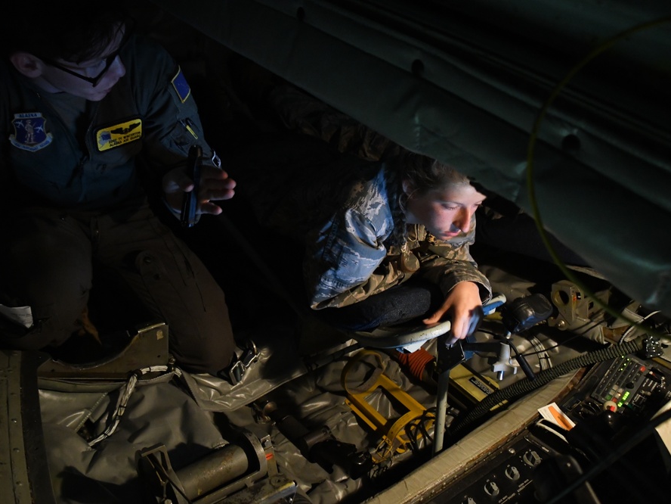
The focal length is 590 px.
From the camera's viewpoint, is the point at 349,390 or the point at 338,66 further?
the point at 349,390

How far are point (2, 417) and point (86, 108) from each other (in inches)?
41.5

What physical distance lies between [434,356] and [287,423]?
2.38ft

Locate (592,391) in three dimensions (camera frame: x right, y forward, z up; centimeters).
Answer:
(103, 240, -56)

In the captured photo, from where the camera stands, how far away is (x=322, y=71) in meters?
1.32

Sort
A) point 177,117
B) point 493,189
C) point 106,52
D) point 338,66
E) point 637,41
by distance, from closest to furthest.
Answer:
point 637,41 → point 493,189 → point 338,66 → point 106,52 → point 177,117

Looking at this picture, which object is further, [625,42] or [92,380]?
[92,380]

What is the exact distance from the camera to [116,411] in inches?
80.2

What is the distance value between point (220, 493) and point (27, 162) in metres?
1.27

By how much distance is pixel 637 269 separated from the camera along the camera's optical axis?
874 mm

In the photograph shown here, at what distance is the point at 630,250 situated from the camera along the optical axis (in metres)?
0.87

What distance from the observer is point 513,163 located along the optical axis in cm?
100

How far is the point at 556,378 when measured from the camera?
2.44m

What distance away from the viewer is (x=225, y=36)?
1.61 m

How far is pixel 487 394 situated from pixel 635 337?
0.81 meters

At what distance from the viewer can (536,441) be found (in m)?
2.22

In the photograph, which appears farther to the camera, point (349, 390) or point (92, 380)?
point (349, 390)

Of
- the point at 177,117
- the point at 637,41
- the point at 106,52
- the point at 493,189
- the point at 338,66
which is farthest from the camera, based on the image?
the point at 177,117

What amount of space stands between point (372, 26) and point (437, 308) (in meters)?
1.07

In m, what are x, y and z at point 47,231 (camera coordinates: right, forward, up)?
(-0.98, 2.00, 0.07)

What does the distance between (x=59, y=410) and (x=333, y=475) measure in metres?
0.99

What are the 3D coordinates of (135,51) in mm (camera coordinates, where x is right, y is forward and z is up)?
(-716, 2113, 716)

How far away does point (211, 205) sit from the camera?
2005 millimetres
